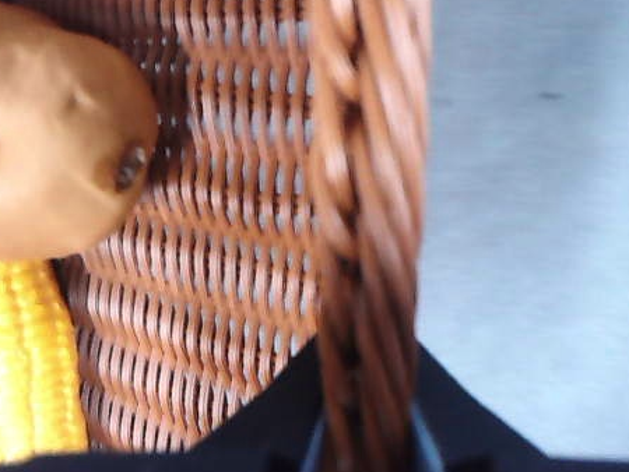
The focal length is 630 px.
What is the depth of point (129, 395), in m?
0.198
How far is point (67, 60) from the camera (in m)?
0.156
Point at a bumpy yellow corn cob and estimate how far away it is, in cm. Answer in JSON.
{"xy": [0, 380], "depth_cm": 18.9}
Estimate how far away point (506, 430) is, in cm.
8.8
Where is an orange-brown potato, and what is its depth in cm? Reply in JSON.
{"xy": [38, 116], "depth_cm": 15.1}
